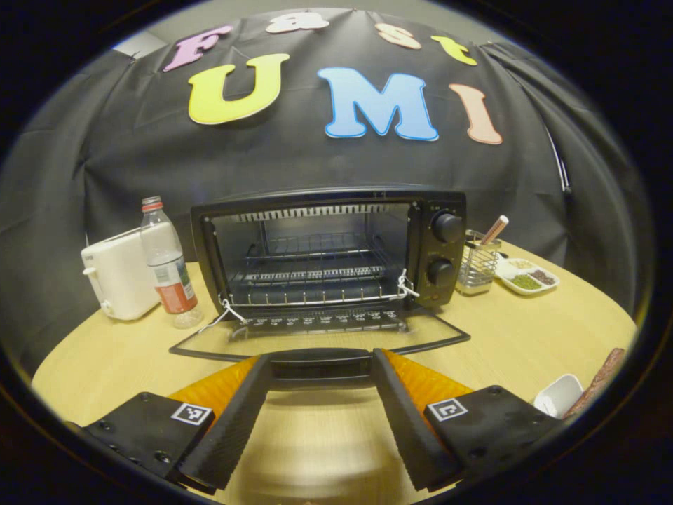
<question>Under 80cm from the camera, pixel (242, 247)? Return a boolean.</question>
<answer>true</answer>
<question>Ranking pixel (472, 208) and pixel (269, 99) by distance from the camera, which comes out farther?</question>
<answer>pixel (472, 208)</answer>
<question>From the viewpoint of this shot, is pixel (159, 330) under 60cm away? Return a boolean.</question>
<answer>true</answer>
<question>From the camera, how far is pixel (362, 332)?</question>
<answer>29.9cm</answer>
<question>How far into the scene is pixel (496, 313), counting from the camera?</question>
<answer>29.5cm</answer>
